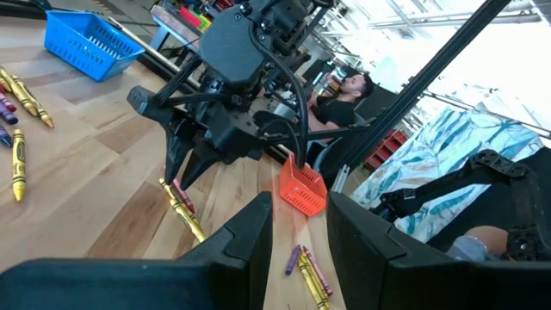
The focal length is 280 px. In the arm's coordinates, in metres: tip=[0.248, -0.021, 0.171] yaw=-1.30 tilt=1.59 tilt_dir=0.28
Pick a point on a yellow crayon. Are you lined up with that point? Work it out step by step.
Yellow crayon: pixel (20, 182)
Spot straight below the gripper: below the picture
Gap right in the picture: about -0.161 m
Gap up in the picture: about 0.126 m
Picture right, in the arm's axes = (cos(yaw), sin(yaw)) = (cos(-1.30), sin(-1.30)) = (0.267, -0.964)
Picture up, in the arm's axes = (-sin(yaw), cos(yaw)) = (0.964, 0.267)
Move = gap right * picture right + gap up * picture up = -0.161 * (0.267, -0.964) + 0.126 * (0.964, 0.267) = (0.078, 0.189) m
Target = tip + move = (0.248, -0.021) + (0.078, 0.189) = (0.326, 0.168) m
Length of the move = sqrt(0.078^2 + 0.189^2) = 0.204 m
Lined up (within 0.02 m)? 0.204 >= 0.02, so no
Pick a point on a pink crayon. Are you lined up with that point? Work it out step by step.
Pink crayon: pixel (306, 252)
Spot straight below the gripper: below the picture
Gap right in the picture: about 0.189 m
Gap up in the picture: about 0.306 m
Picture right, in the arm's axes = (cos(yaw), sin(yaw)) = (cos(-1.30), sin(-1.30)) = (0.267, -0.964)
Picture up, in the arm's axes = (-sin(yaw), cos(yaw)) = (0.964, 0.267)
Move = gap right * picture right + gap up * picture up = 0.189 * (0.267, -0.964) + 0.306 * (0.964, 0.267) = (0.345, -0.100) m
Target = tip + move = (0.248, -0.021) + (0.345, -0.100) = (0.593, -0.121) m
Length of the move = sqrt(0.345^2 + (-0.100)^2) = 0.359 m
Lined up (within 0.02 m)? 0.359 >= 0.02, so no
